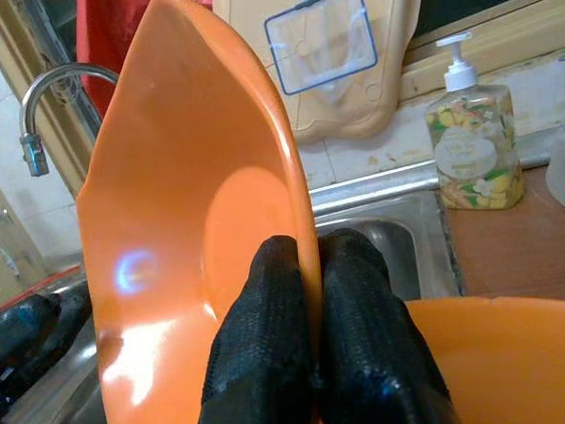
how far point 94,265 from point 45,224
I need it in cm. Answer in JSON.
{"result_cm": 72}
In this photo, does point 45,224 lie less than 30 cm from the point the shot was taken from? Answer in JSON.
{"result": false}
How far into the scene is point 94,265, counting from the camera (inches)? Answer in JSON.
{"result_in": 9}
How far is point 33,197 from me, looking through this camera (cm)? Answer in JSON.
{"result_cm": 81}
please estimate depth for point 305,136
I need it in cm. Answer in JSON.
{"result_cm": 56}
